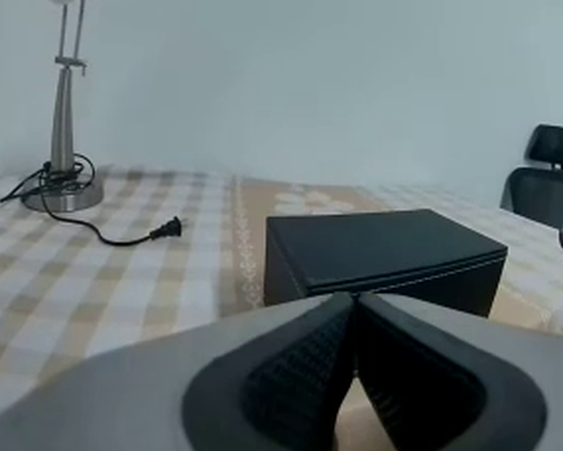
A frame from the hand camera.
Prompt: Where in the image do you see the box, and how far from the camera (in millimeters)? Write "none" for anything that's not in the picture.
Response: (378, 257), 223 mm

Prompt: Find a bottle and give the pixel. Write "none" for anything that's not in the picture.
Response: none

